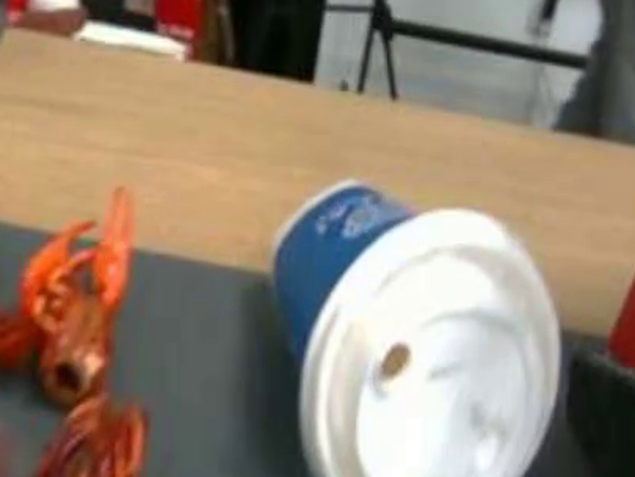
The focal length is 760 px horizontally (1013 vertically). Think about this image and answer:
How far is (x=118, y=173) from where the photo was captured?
0.449 metres

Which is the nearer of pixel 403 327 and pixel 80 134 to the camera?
pixel 403 327

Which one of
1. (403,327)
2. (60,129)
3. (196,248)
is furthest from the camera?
(60,129)

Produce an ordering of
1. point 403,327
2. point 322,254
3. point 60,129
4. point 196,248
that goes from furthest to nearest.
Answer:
point 60,129, point 196,248, point 322,254, point 403,327

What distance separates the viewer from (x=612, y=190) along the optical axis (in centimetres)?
58.5

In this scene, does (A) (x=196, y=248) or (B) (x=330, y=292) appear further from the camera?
(A) (x=196, y=248)

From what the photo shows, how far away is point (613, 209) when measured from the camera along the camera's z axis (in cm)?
55.7

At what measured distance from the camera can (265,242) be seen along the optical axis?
0.426 m

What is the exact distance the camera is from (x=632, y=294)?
36.4 centimetres

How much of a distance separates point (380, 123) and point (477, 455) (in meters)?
0.348

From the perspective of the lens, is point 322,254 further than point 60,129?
No

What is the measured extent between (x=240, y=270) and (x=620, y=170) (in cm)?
34.4

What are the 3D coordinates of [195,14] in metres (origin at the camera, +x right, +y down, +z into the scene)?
(-0.394, -0.528, 2.430)

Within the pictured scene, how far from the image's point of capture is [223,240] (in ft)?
1.369

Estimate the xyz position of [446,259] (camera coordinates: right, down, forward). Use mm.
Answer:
(39, 6, 253)

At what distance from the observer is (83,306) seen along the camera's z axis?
29.1 cm

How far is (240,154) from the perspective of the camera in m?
0.503

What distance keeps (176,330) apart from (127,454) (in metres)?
0.103

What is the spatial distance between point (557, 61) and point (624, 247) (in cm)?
235.2

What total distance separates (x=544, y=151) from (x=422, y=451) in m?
0.392

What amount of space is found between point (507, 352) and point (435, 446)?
3.2 cm

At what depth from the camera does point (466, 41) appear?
269.7 centimetres

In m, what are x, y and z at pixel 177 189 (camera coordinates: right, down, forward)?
(-0.084, -0.022, 0.452)
